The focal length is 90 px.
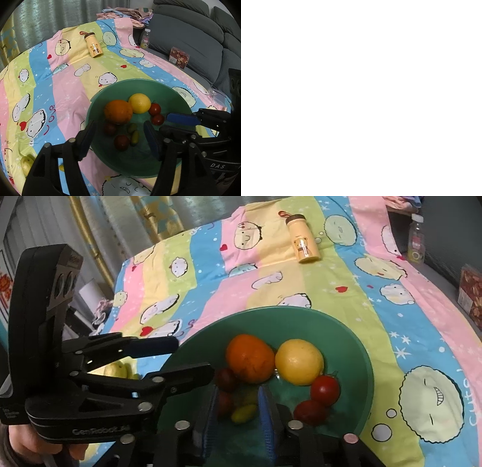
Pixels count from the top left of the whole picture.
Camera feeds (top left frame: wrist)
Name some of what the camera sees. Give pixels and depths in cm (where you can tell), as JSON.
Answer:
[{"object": "yellow citrus", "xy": [139, 103], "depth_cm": 21.2}, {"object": "grey sofa", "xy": [188, 34], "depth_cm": 38.8}, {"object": "clear bottle", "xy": [145, 38]}, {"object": "snack box", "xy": [179, 58], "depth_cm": 43.2}, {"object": "yellow-green fruit", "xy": [26, 163]}, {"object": "green bowl", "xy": [135, 81], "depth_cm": 21.9}]

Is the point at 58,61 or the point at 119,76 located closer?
the point at 119,76

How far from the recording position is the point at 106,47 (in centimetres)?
51.7

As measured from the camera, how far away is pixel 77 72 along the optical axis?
1.161 ft

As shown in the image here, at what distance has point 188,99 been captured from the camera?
0.903ft

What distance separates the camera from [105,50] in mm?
503

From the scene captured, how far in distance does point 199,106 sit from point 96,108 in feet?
1.17

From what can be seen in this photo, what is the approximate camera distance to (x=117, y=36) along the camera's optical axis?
527 millimetres

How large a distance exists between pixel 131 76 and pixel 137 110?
16.4 cm

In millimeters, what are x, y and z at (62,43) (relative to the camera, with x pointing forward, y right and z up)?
(352, -307, 292)

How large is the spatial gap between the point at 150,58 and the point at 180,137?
0.51 m

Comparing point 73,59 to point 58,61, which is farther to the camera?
point 73,59

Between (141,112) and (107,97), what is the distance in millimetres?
88

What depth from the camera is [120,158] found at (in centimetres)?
15.9

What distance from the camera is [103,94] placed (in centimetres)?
19.4

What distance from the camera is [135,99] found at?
0.21 meters

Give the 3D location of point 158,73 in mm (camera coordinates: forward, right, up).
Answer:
(373, 165, 110)

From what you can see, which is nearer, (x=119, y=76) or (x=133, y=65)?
(x=119, y=76)
